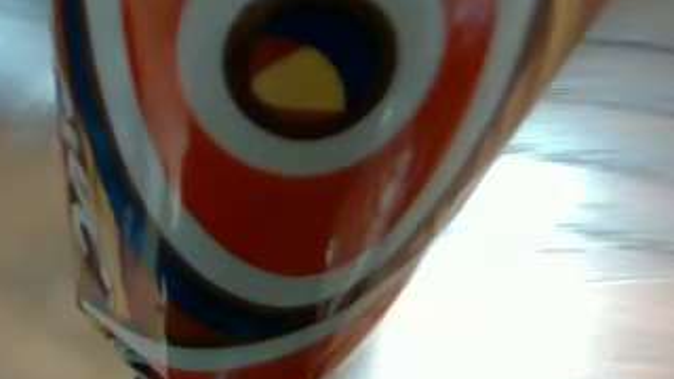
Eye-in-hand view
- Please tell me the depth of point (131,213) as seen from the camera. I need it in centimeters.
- ~6.0 cm
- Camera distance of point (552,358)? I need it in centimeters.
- ~11.3 cm
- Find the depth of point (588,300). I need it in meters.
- ~0.104 m
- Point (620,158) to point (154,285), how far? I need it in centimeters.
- ~5.7 cm
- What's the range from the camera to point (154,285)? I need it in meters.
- ~0.062 m
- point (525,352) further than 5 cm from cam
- Yep
